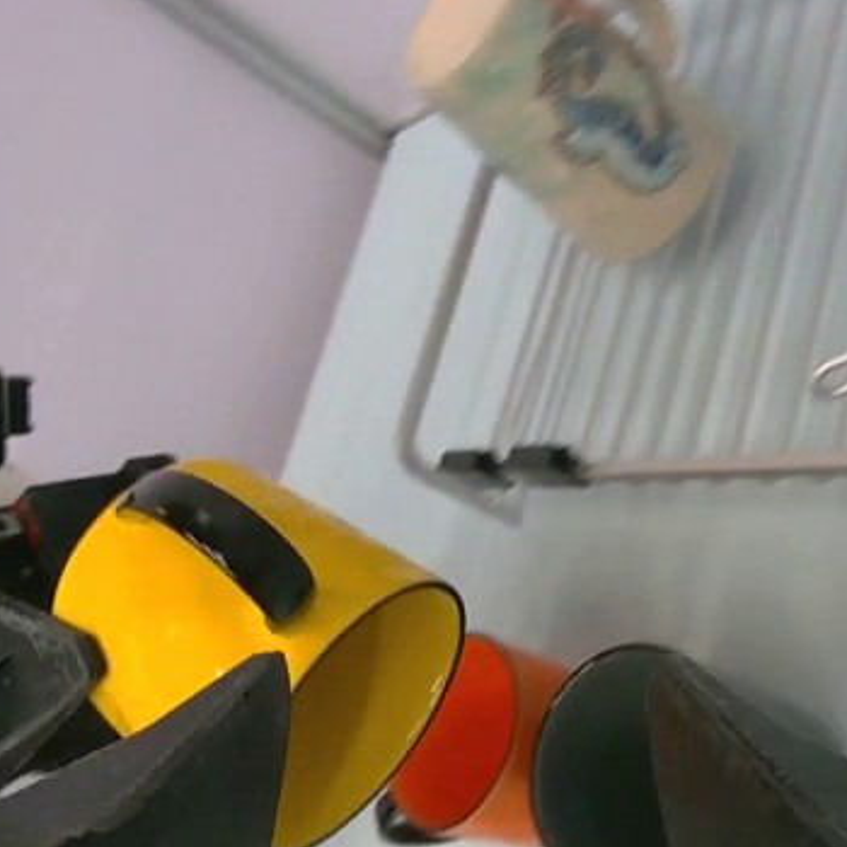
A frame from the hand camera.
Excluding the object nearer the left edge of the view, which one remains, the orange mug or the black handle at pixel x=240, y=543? the orange mug
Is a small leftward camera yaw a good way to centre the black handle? yes
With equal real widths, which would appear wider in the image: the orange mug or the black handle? the black handle
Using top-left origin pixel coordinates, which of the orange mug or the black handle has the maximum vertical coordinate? the orange mug
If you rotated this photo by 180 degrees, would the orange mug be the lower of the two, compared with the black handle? no
